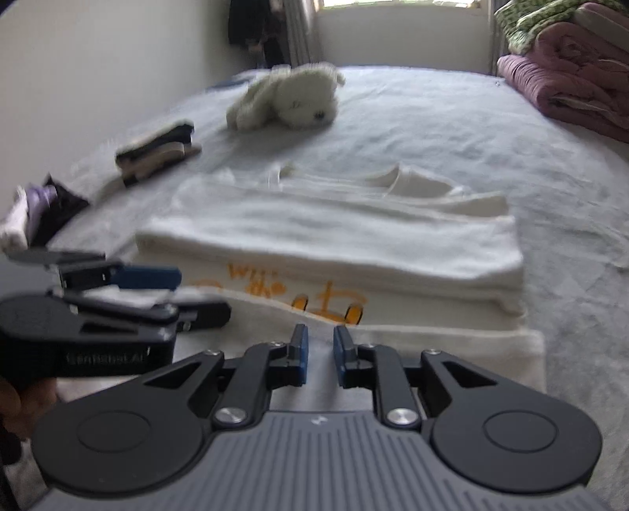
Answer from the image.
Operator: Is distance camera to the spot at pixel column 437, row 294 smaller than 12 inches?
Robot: Yes
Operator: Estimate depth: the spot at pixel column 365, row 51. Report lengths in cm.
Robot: 190.6 centimetres or so.
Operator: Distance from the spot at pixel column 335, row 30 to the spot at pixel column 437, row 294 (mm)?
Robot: My estimate is 2573 millimetres.
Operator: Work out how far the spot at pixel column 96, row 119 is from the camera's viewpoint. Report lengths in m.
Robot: The depth is 1.243 metres.
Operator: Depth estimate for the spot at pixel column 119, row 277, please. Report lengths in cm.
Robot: It's 16.9 centimetres away.
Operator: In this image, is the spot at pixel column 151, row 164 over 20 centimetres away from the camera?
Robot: Yes
